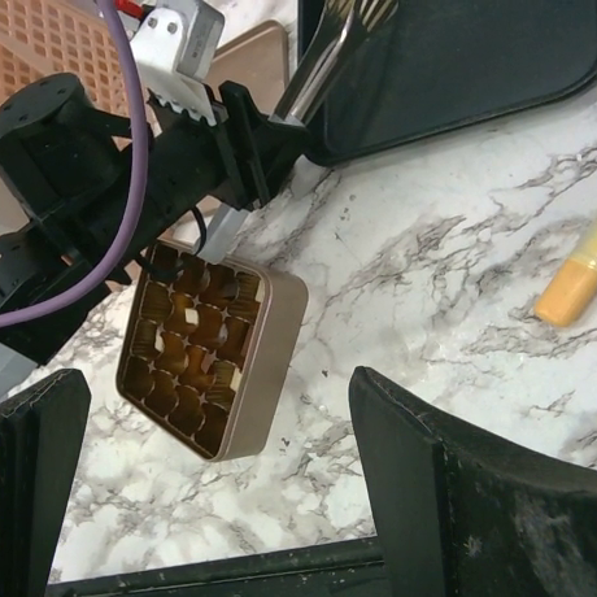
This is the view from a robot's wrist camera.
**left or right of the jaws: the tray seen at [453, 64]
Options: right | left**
right

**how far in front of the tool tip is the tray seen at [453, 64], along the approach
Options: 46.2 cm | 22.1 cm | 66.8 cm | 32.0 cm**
32.0 cm

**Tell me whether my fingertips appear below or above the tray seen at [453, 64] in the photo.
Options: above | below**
below

